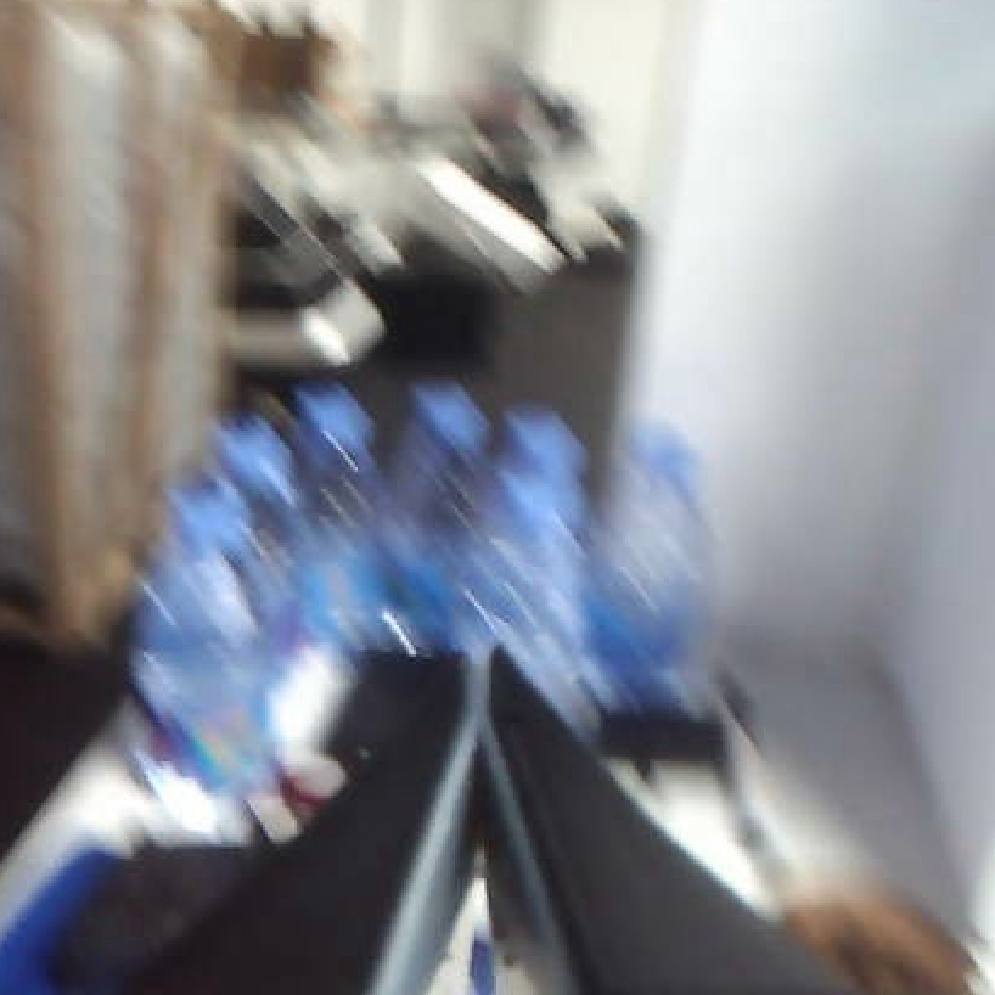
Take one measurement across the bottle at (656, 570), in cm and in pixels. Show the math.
Real size ≈ 6.9 cm
Opposite edges: (592, 570), (709, 570)
Size in pixels = 709 - 592 = 117 px
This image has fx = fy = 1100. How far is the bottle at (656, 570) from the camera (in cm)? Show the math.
Distance = focal length × real size / size in pixels = 1100 × 6.9 / 117 = 64.9 cm
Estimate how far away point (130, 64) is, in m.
1.86
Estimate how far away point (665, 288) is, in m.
0.66
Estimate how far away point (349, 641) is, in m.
0.69
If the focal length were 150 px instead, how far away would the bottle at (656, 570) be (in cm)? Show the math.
Distance = focal length × real size / size in pixels = 150 × 6.9 / 117 = 8.8 cm
